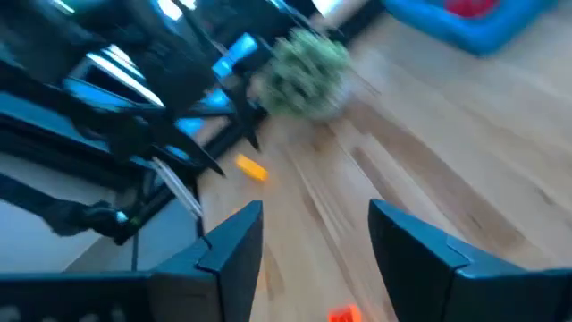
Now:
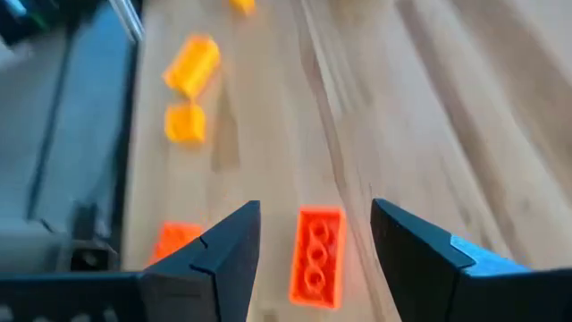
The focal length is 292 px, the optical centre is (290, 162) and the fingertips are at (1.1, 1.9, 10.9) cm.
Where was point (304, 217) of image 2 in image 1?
[332, 320]
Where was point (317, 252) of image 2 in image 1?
out of view
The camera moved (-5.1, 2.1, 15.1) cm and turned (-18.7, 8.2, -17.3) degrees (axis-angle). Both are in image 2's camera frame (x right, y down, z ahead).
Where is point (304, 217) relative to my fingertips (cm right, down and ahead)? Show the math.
Same point in image 1: (332, 320)
Lens distortion: small
Corrected for the turn = (332, 320) rotated by (18.7, -8.2, 17.3) degrees = (258, 212)
Shift in x = 258 - 304 = -46 px
Pixels from centre = 258 - 290 = -32 px
Depth = (focal length · move right - pixels from centre · move ahead) / shift = (292 · (-5.1) - (-32) · 15.1) / (-46) = (-1489.2 - (-483.2)) / (-46) = -1006 / (-46) = 21.9 cm
Right of the camera = (x - centre x) · depth / focal length = (304 - 290) · 21.9 / 292 = 1.0 cm
Down from the camera = (y - centre y) · depth / focal length = (217 - 162) · 21.9 / 292 = 4.1 cm
Offset = (right, down, depth) - fingertips = (1.0, 4.1, 21.9) - (1.1, 1.9, 10.9) = (-0.1, 2.2, 11.0) cm
Between the fingers? no
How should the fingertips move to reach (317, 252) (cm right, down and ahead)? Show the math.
Same point in image 1: out of view, so can't triangulate
Depth by eye ≈ 20.3 cm
Right of the camera = (x - centre x) · depth / focal length = (317 - 290) · 20.3 / 292 = 1.9 cm
Down from the camera = (y - centre y) · depth / focal length = (252 - 162) · 20.3 / 292 = 6.3 cm
Offset = (right, down, depth) - fingertips = (1.9, 6.3, 20.3) - (1.1, 1.9, 10.9) = (0.8, 4.4, 9.4) cm
Between the fingers? no
